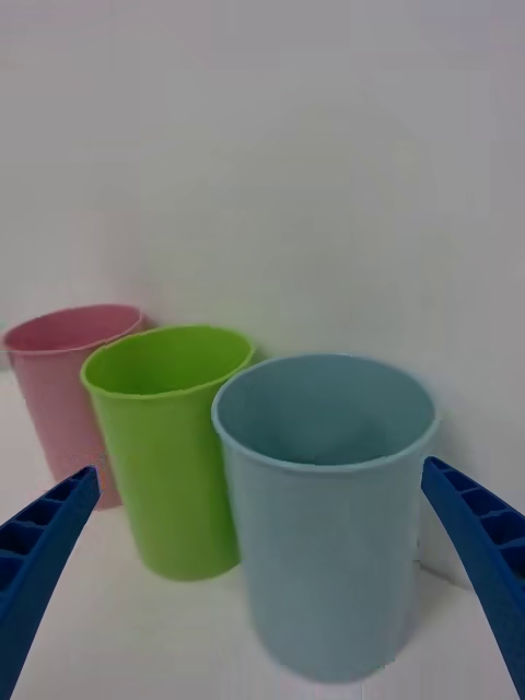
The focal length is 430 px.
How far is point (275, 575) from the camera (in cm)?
31.1
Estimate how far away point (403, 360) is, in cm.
36.6
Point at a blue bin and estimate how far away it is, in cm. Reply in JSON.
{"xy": [323, 482], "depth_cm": 25.2}
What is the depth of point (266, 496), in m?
0.28
